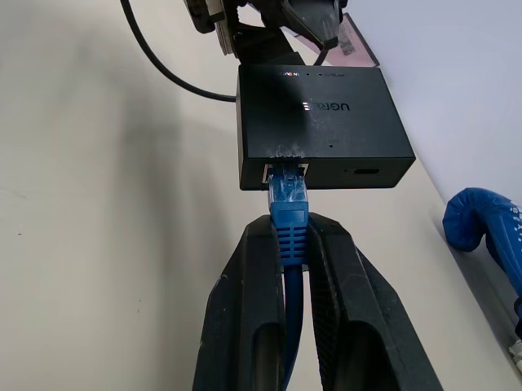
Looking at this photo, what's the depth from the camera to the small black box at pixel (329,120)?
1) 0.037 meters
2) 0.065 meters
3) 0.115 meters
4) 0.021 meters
3

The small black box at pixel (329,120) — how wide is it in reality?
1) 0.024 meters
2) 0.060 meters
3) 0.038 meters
2

